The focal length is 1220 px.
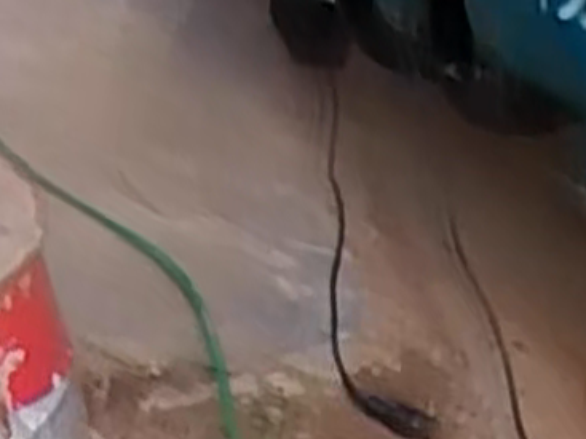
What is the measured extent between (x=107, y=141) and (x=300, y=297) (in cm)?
31.2

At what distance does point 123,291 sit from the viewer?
3.638ft

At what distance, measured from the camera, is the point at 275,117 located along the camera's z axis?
1612 mm

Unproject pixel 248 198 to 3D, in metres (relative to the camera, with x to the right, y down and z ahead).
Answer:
(-0.049, -0.022, 1.334)

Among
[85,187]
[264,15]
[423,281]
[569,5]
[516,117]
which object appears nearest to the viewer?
[569,5]

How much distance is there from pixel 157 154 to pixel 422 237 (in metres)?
0.329

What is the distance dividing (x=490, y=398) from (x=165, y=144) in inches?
20.86

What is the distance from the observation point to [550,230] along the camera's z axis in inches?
42.33

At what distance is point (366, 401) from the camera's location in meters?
1.066

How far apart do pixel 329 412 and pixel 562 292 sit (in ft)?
0.800

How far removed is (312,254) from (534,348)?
252 mm

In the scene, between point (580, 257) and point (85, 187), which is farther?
point (85, 187)

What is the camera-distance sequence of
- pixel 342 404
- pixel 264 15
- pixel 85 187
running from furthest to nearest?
pixel 264 15 > pixel 85 187 > pixel 342 404

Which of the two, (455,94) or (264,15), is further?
(264,15)

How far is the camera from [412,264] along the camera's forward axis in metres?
1.219

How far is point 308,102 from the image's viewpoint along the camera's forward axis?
5.300ft

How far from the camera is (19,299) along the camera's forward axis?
2.139 ft

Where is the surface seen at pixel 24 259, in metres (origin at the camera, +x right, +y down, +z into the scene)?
(-0.146, 0.022, 0.662)

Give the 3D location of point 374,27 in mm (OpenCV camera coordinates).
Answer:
(80, -187, 1211)

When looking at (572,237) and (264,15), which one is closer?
(572,237)

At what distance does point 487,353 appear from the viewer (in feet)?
3.537

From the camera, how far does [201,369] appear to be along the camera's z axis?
3.463ft

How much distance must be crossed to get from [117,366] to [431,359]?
0.286 metres
